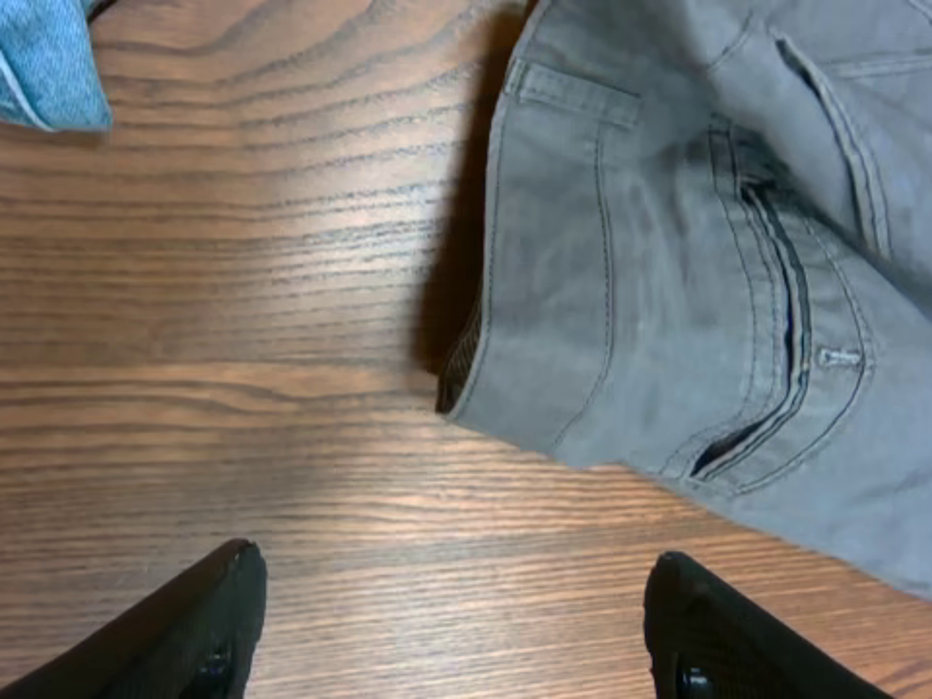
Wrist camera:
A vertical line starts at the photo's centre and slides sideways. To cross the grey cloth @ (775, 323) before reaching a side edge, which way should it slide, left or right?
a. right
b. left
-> a
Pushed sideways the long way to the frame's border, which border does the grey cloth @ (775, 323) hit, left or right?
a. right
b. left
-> b
